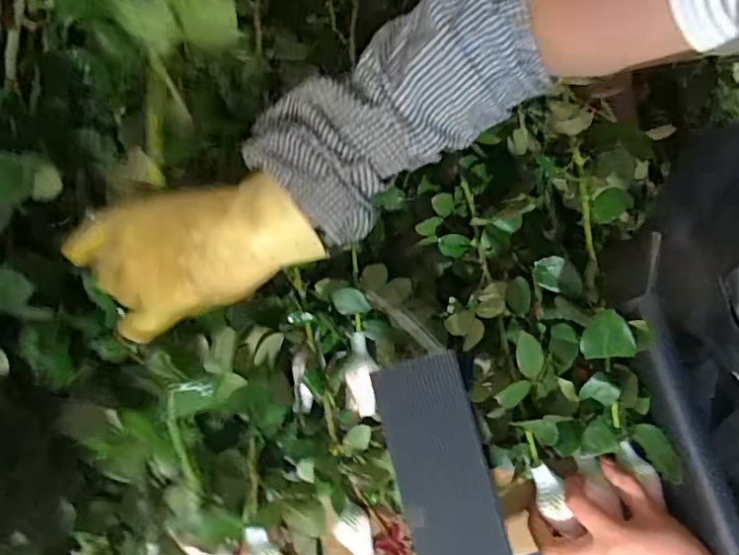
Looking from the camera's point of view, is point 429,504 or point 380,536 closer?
point 429,504

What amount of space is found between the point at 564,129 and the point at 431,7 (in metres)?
0.228

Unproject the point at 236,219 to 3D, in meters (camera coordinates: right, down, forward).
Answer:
(-0.092, -0.039, 0.417)

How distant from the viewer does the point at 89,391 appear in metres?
0.530

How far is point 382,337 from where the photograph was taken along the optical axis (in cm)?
58.4

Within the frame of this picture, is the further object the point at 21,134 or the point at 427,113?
the point at 21,134

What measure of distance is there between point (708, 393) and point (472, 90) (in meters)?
0.308

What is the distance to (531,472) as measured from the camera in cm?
47.1

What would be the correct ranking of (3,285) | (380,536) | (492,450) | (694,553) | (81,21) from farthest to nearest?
(81,21), (380,536), (492,450), (3,285), (694,553)

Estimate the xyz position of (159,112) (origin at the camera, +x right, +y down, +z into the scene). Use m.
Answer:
(-0.153, -0.120, 0.449)

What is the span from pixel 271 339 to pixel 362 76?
0.264 meters

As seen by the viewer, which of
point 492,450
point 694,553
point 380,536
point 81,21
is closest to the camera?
point 694,553

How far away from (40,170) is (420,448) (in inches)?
15.46

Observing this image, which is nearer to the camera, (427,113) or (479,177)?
(427,113)

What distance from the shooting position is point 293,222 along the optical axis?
1.375 ft

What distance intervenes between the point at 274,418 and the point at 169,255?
7.90 inches

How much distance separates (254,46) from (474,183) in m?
0.326

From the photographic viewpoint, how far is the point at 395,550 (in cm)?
54.6

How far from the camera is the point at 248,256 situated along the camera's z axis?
0.423 m

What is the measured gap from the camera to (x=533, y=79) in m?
0.400

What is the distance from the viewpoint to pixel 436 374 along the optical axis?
444mm

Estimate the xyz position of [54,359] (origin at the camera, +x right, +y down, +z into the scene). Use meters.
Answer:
(-0.256, 0.071, 0.489)

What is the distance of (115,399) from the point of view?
1.786ft
